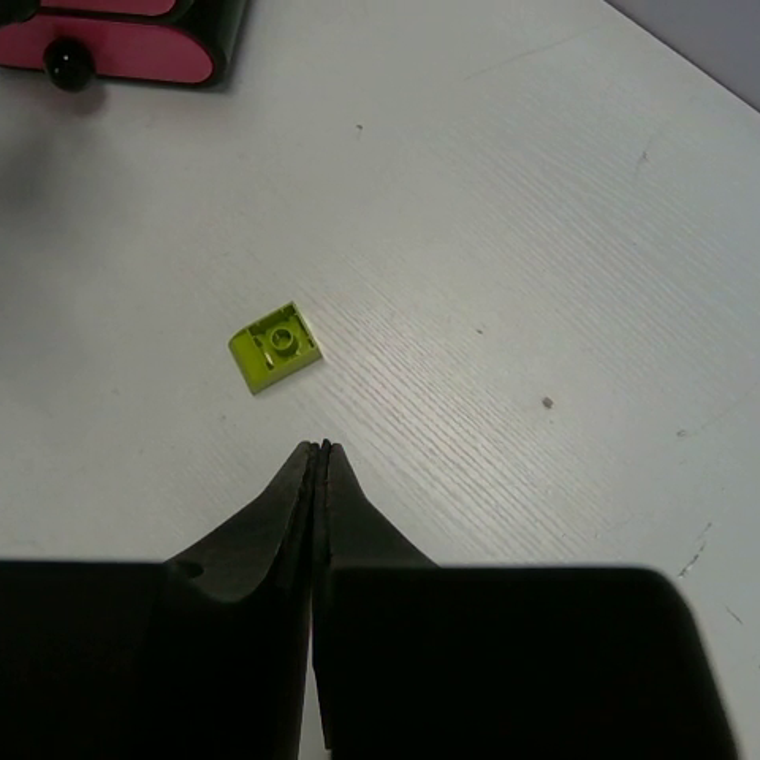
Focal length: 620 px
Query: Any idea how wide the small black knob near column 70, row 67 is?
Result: roughly 28 mm
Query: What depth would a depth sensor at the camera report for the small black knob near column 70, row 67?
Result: The small black knob near column 70, row 67 sits about 376 mm away.
